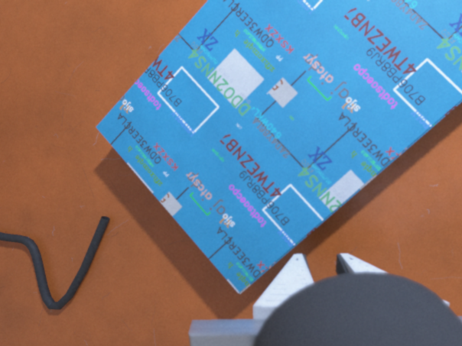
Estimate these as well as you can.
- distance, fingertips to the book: 8.0 cm
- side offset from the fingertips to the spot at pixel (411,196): 6.1 cm right
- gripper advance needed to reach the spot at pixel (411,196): 4.3 cm
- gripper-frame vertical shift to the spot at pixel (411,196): 1.6 cm up
